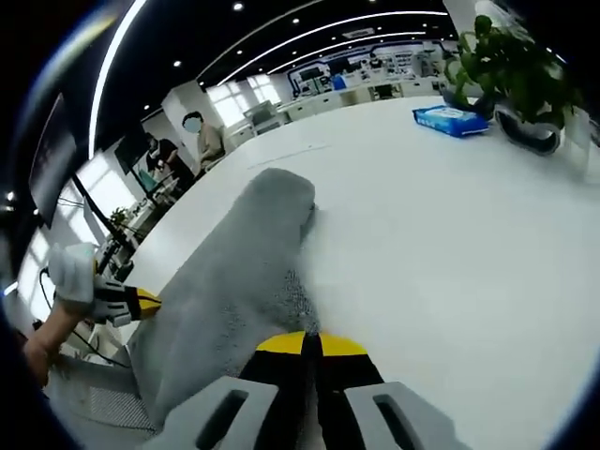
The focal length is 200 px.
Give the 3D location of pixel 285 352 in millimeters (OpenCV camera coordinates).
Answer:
(-11, 54, 81)

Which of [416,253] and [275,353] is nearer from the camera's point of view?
[275,353]

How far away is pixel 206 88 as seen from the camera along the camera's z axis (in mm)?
3358

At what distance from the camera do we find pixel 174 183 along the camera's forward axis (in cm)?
167.0

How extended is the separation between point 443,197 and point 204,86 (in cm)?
553.6

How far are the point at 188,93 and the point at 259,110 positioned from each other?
71.85 inches

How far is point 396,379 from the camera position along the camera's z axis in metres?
0.094

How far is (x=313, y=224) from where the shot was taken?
0.236 meters

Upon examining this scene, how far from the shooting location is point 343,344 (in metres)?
0.090

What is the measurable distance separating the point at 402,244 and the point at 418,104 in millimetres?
711

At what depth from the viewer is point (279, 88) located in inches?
185.28

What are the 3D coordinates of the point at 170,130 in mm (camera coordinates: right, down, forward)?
(-2870, -2231, 2912)

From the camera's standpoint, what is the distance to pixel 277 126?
7.672ft

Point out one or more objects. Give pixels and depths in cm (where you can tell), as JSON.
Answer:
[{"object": "towel", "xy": [234, 281]}, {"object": "blue packet", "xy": [451, 121], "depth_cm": 26.3}, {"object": "potted plant", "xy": [510, 79]}]

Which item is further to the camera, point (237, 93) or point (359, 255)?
point (237, 93)

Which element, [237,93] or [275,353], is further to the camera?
[237,93]

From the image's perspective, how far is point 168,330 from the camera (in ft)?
0.618

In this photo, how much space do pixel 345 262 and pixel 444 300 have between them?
95 mm
